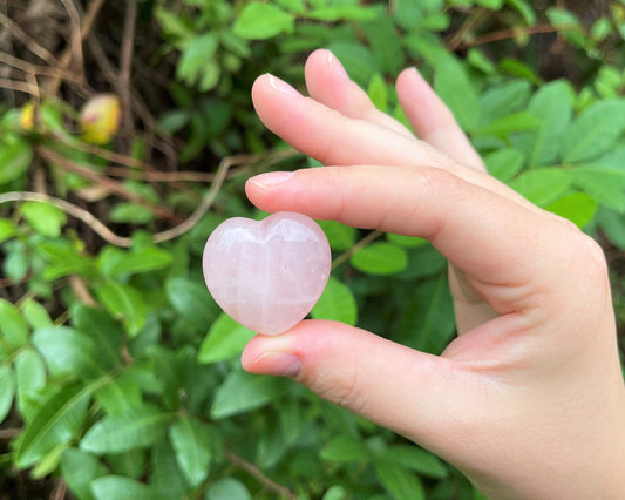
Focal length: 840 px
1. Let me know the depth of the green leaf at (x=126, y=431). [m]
0.252 m
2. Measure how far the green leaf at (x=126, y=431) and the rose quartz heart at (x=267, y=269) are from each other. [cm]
7.6 cm
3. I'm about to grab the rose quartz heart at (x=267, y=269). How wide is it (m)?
0.029 m
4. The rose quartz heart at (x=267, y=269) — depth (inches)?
8.5 in
